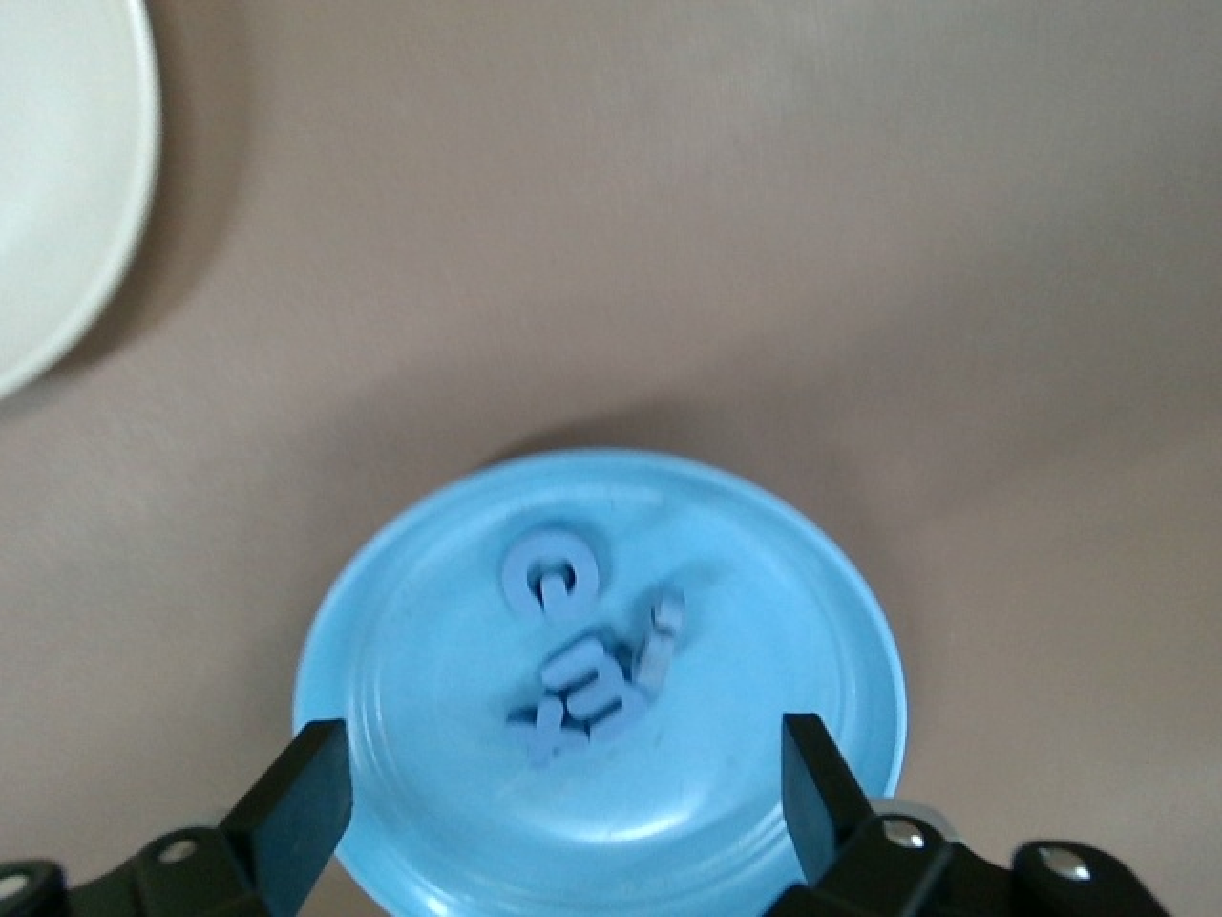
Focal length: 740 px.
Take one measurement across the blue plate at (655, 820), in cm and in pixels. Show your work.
True size ≈ 18.9 cm
Edge pixels: (298, 683), (902, 683)
Size in the image = 902 − 298 = 604 px
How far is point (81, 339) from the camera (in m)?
0.23
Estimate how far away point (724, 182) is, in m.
0.22
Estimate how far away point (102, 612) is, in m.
0.25
